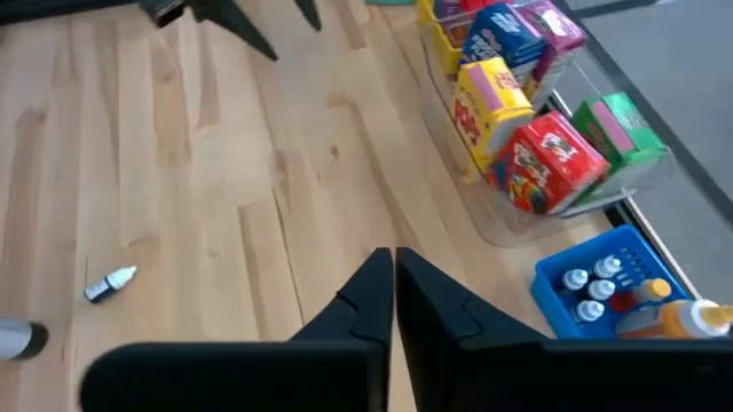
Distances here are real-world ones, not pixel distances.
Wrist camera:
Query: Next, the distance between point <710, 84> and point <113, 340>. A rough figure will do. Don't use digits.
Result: eighty-seven inches
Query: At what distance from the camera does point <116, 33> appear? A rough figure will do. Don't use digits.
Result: twenty-two inches
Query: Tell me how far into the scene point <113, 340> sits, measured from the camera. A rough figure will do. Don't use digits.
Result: fourteen inches
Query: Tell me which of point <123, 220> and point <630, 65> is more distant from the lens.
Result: point <630, 65>
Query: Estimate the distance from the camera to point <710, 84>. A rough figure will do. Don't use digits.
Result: sixty-three inches
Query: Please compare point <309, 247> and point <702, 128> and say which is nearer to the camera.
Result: point <309, 247>
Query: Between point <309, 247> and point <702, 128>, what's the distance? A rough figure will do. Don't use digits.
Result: seventy-one inches
